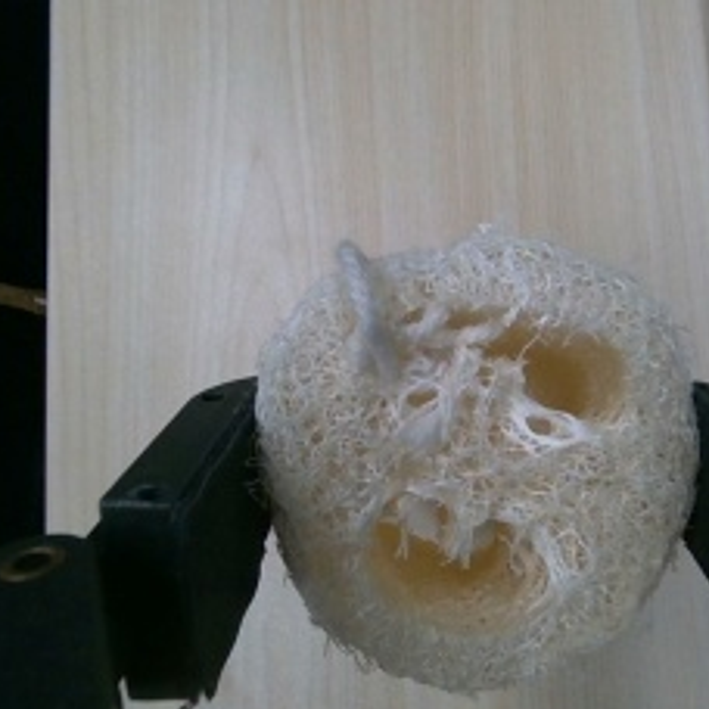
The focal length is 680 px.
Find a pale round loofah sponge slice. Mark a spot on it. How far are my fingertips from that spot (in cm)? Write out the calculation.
Where the fingertips would meet: pixel (462, 425), depth ~ 11.2 cm
Pale round loofah sponge slice: pixel (477, 412), depth ~ 7.3 cm
Forward = object depth - fingertip depth = 7.3 - 11.2 = -3.9 cm
Right of the fingertips ~ -0.2 cm
Down from the fingertips ~ -0.4 cm
Total distance = sqrt(forward**2 + right**2 + down**2) = sqrt((-3.9)**2 + (-0.2)**2 + (-0.4)**2) = 3.9 cm
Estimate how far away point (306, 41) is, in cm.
21.4
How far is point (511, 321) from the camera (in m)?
0.071
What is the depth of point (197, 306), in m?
0.207
